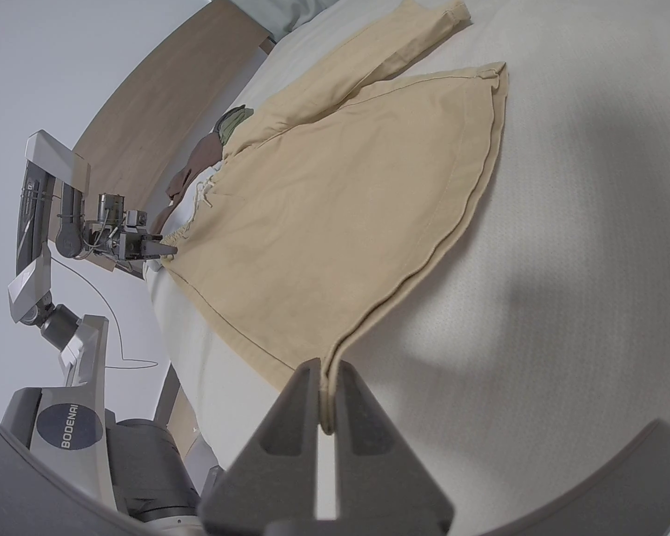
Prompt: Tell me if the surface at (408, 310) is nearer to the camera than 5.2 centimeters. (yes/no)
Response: No.

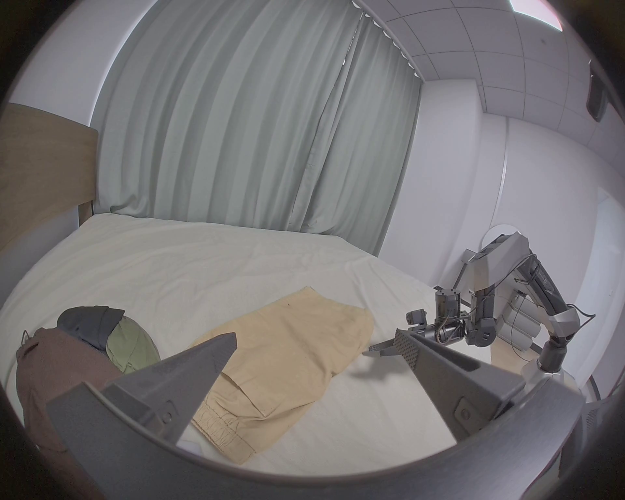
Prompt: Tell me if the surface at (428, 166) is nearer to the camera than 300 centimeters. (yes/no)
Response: Yes.

